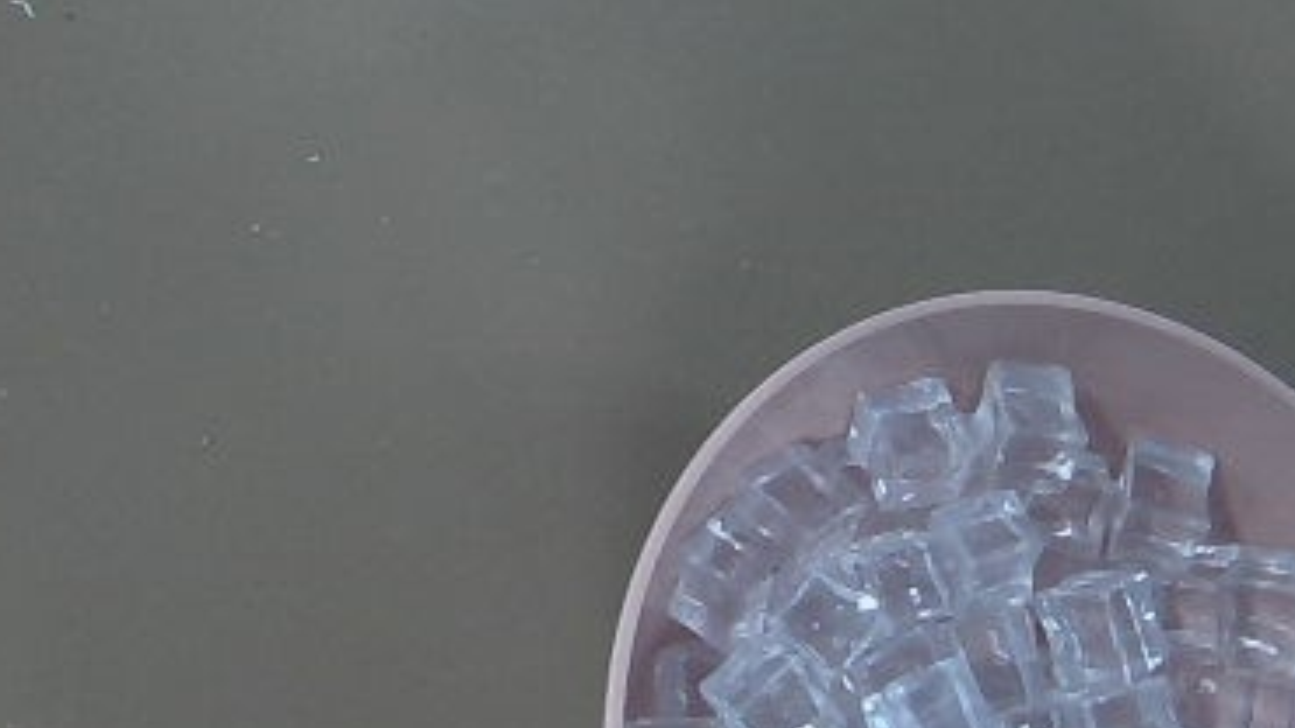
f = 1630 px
(1) Along the camera axes (x forward, y left, z up), how far is the ice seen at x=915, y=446 from the camera in each direction? Give signed values in centimetres.
Solution: 38.1, -6.8, -1.9
